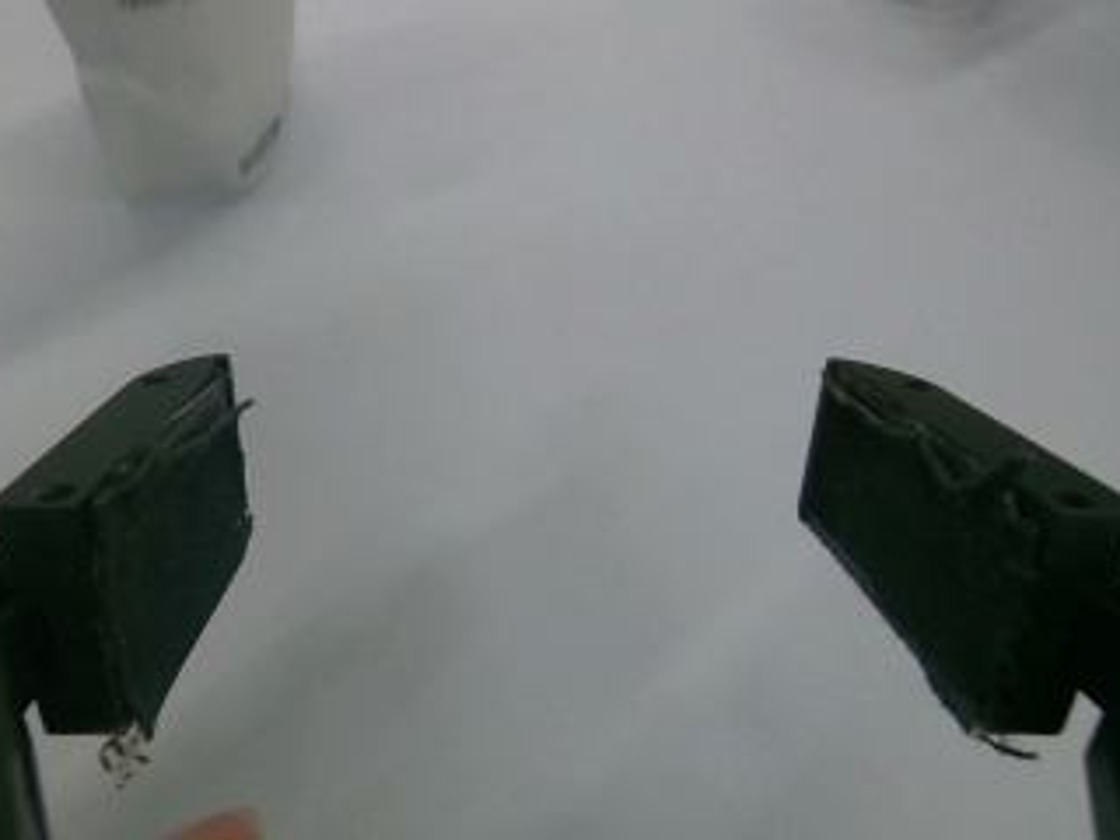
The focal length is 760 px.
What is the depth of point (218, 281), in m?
0.179
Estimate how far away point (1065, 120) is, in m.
0.269
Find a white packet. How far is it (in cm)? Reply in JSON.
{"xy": [183, 61], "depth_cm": 16.3}
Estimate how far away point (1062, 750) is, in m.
0.144
